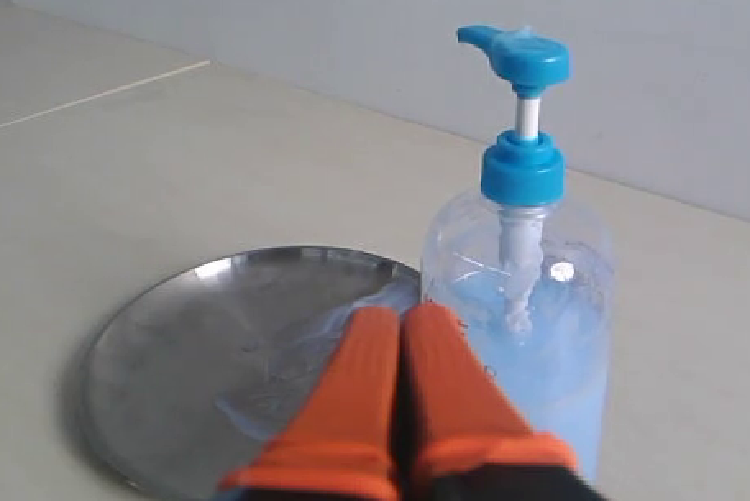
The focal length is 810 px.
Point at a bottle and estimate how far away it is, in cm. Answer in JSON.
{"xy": [517, 257], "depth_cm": 35.0}
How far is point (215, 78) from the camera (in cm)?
106.9
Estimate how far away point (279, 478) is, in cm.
7.5
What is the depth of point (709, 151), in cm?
72.2
